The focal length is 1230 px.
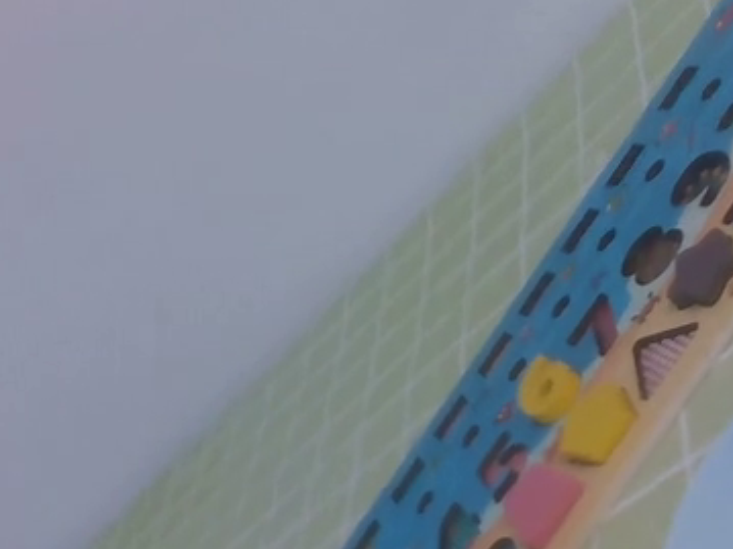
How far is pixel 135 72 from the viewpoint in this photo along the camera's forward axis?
79.6 centimetres

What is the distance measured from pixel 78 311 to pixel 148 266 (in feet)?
0.213

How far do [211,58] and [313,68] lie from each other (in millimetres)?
65

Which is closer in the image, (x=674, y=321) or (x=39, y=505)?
(x=674, y=321)

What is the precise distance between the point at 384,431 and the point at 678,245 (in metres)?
0.228

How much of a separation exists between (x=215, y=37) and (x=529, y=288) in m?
0.273

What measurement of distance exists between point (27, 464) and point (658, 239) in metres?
0.587

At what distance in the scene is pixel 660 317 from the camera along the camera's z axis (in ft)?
1.730

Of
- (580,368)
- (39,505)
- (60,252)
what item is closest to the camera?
(580,368)

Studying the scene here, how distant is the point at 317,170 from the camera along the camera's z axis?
0.837 metres

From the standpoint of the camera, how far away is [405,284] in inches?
32.09

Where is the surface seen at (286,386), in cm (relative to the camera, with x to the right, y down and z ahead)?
(-5.8, 8.3, 90.0)

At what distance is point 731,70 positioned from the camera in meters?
0.605

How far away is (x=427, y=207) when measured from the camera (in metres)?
0.860

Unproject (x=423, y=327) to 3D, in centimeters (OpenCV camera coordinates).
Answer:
(3.5, 3.2, 75.0)

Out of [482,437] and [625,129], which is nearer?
[482,437]

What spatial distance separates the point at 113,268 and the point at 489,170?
27.4 centimetres

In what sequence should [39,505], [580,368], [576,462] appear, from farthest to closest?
[39,505], [580,368], [576,462]

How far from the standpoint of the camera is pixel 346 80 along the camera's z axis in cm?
80.3

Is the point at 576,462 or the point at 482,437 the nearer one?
the point at 576,462

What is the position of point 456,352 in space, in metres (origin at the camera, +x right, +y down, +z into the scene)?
(0.050, 0.044, 0.689)

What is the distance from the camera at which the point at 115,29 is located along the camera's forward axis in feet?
2.564

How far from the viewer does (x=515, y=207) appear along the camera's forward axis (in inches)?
29.03
